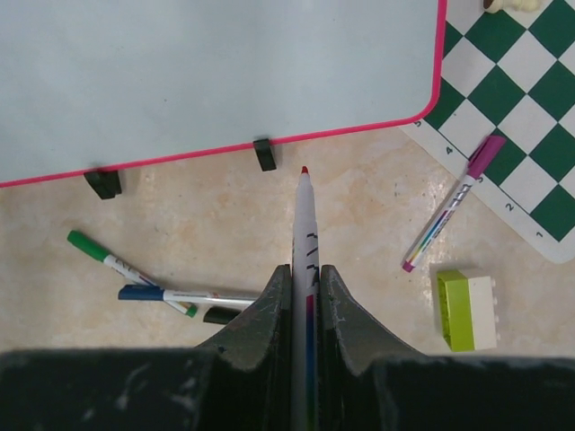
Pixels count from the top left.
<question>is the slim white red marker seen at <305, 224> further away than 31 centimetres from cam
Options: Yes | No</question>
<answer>No</answer>
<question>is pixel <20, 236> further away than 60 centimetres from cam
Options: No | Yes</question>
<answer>No</answer>
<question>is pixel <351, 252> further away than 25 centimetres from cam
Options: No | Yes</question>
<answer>Yes</answer>
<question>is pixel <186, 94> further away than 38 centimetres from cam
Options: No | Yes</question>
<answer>No</answer>
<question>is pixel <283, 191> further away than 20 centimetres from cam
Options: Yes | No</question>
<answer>Yes</answer>
